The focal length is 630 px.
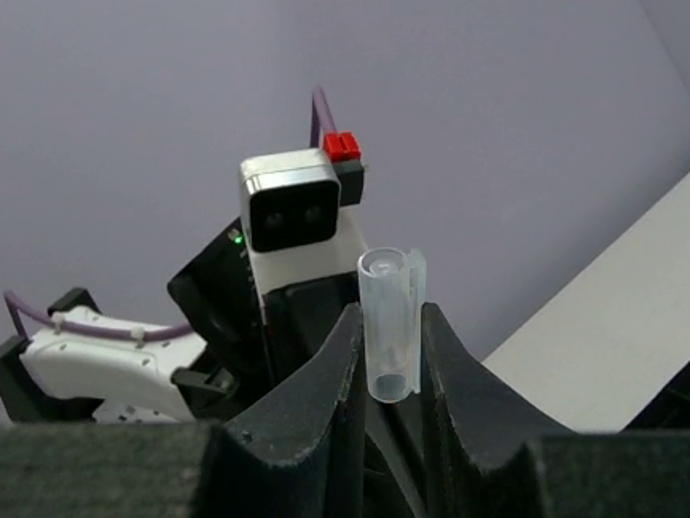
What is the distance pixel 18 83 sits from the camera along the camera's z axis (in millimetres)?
720

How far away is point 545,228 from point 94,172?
0.602 meters

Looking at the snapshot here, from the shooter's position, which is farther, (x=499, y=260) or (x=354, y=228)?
(x=499, y=260)

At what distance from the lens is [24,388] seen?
53.2 cm

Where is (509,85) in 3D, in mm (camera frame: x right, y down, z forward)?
(228, -241, 845)

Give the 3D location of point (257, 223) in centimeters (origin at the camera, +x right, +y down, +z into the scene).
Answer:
(-3.8, -1.6, 27.7)

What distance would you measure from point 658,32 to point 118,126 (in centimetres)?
76.2

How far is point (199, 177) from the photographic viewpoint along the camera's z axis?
0.779 m

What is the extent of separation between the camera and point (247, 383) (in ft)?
1.265

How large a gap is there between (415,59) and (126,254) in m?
0.437

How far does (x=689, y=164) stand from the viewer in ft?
3.051

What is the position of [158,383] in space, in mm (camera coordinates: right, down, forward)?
(-128, 85, 449)

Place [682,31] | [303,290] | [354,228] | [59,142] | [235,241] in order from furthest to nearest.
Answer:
[682,31] > [59,142] > [235,241] > [354,228] > [303,290]

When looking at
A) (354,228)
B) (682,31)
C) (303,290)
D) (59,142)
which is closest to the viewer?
(303,290)

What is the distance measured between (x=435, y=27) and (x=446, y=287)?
1.157 feet

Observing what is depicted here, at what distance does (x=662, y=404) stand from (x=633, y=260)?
38.6 centimetres

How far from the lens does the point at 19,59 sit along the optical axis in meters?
0.716

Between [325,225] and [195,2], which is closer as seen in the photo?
[325,225]

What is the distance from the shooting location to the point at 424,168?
0.839m

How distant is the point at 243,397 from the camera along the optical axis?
39.0cm

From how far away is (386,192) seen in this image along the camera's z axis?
83.3cm

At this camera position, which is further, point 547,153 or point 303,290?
point 547,153

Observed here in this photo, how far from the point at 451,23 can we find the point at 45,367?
2.049 feet
